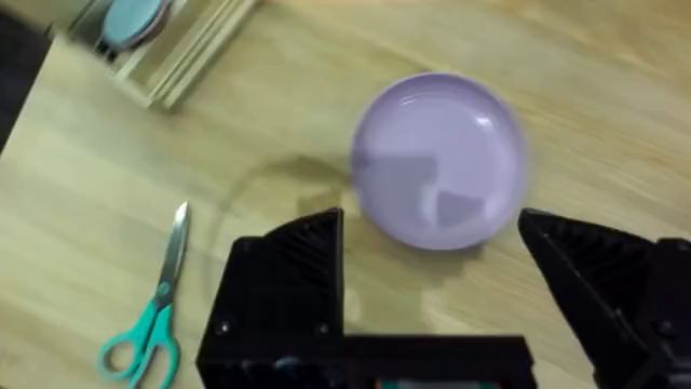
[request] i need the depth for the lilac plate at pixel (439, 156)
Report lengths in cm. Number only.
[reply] 42.2
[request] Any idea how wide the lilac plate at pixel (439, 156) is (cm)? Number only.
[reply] 17.9
